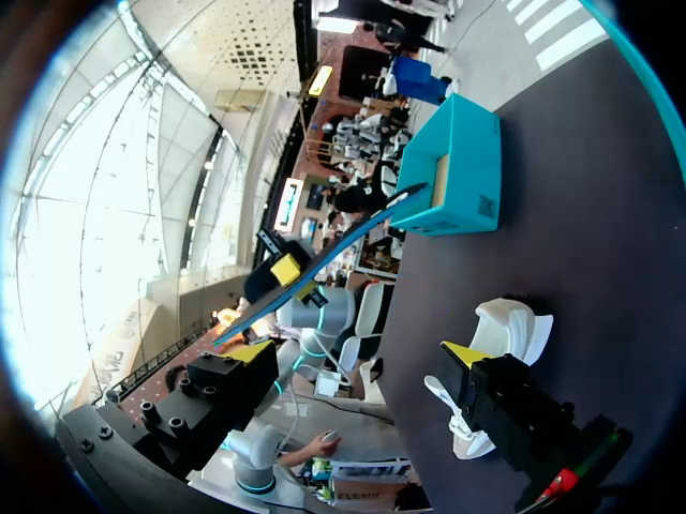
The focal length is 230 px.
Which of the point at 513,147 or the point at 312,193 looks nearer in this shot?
the point at 513,147

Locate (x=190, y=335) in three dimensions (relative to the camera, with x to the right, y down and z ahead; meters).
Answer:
(-4.431, 1.908, 4.531)

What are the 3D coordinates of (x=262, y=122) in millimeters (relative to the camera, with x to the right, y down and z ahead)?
(-2899, -4262, 5407)

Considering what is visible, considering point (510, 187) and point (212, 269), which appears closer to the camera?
point (510, 187)

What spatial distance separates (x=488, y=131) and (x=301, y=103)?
26.148 ft

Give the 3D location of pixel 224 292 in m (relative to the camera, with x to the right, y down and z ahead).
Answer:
(-4.232, 0.931, 6.235)

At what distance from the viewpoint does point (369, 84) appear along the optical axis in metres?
4.89

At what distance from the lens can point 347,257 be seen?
9.753ft

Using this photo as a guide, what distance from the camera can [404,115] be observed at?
4.22 m

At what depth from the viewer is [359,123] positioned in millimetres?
3899

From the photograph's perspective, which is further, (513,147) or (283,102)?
(283,102)

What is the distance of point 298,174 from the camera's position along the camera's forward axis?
7.08 meters

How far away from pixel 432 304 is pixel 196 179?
627.6cm

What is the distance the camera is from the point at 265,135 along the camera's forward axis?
5812mm

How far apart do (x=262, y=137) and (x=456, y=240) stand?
725.6cm

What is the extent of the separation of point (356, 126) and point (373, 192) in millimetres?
2858

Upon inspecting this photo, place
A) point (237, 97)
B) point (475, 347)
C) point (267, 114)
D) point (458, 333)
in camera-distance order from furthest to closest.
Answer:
point (267, 114) > point (237, 97) > point (458, 333) > point (475, 347)

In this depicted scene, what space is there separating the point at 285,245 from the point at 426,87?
316.7 centimetres

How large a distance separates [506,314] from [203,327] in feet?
22.53

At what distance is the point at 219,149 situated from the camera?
4.80 meters

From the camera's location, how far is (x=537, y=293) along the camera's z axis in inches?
10.74

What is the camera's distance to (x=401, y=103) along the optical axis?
14.340 feet

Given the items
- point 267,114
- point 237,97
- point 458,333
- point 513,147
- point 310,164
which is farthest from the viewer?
point 310,164
